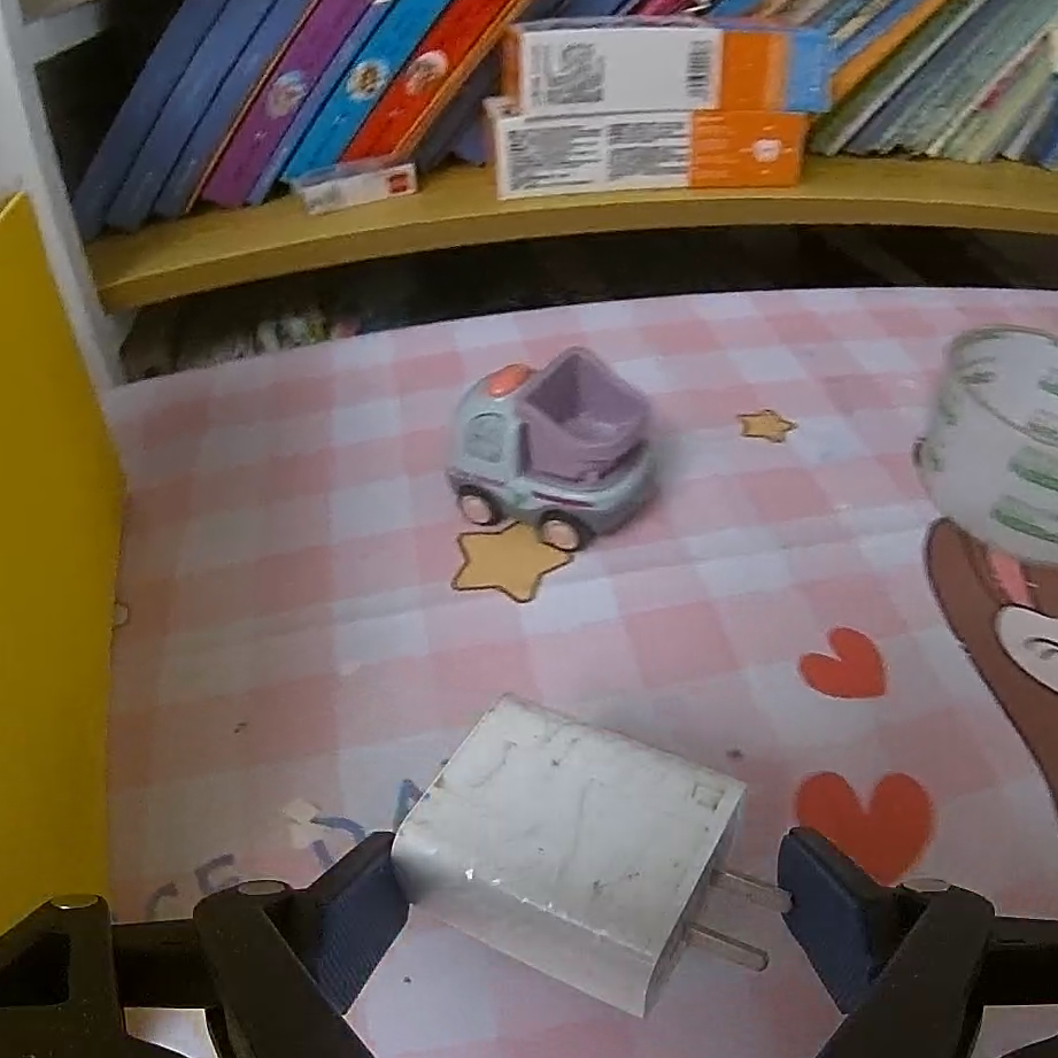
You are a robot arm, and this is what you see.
To make 'the scuffed white plug charger is ___ the camera than the grey-and-purple toy truck' true, which would you put in the blank, farther from or closer to?
a: farther from b: closer to
=> b
Were both items moved onto the same ray from the camera without changing their distances, which would be the occluded one, the scuffed white plug charger or the grey-and-purple toy truck?
a: the scuffed white plug charger b: the grey-and-purple toy truck
=> b
